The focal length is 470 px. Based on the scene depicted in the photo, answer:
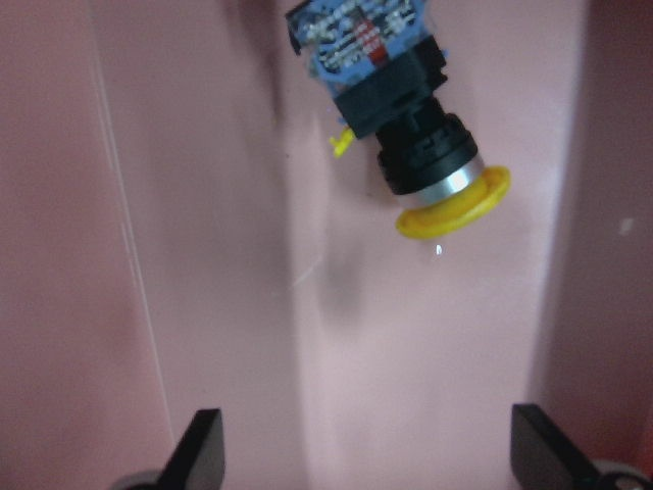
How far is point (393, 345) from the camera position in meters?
0.20

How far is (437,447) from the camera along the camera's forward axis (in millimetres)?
217

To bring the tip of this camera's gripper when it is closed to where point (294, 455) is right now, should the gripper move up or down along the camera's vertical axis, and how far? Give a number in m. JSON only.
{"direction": "down", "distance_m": 0.037}

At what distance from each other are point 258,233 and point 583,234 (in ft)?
0.40

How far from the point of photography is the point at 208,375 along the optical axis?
195 mm

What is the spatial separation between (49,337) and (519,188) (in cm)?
16.0

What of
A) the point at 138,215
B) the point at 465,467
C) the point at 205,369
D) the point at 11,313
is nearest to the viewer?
the point at 11,313

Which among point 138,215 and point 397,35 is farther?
point 138,215

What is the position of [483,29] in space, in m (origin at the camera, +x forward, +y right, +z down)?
(0.152, 0.050, -0.070)

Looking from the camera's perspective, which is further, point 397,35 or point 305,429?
point 305,429

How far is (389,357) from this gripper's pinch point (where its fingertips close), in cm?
4.1

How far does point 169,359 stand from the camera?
0.19 m

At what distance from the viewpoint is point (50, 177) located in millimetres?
133

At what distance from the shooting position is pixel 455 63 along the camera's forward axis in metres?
0.16

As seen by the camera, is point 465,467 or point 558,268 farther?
point 465,467

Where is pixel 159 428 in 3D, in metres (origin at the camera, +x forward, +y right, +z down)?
(0.197, -0.070, 0.076)

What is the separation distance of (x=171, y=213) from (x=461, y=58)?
0.368ft

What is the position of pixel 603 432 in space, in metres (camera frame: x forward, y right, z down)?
(0.217, 0.127, 0.085)

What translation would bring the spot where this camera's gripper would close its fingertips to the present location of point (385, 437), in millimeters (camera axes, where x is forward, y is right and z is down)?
(53, 14, 28)

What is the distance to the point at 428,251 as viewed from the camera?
0.18 metres

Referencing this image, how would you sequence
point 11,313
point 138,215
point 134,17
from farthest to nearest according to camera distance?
point 138,215 → point 134,17 → point 11,313

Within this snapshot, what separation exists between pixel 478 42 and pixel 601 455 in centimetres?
19.6

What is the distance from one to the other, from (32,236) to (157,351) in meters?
0.08

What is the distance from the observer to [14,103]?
4.71 inches

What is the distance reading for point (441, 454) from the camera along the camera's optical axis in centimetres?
21.9

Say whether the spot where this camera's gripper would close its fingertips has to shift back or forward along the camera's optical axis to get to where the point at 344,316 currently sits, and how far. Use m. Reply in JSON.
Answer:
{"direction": "forward", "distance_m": 0.028}

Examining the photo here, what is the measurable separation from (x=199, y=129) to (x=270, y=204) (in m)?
0.04
